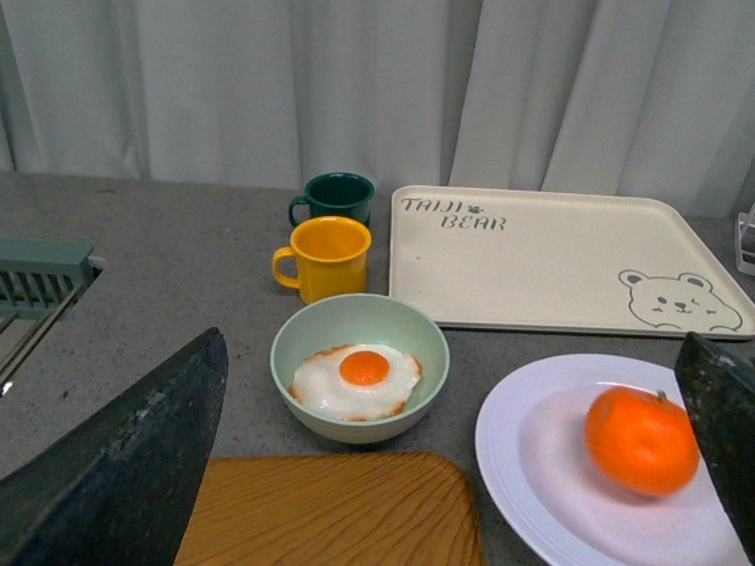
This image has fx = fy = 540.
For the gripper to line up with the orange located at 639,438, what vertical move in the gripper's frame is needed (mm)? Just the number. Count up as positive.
-215
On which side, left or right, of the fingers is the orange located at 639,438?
right
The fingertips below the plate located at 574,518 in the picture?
no
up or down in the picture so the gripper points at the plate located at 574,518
down
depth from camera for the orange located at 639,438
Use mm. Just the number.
350
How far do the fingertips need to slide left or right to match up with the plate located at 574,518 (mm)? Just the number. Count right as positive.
+109
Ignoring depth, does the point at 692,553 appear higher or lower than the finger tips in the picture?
lower
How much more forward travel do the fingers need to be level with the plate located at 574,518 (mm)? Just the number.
143
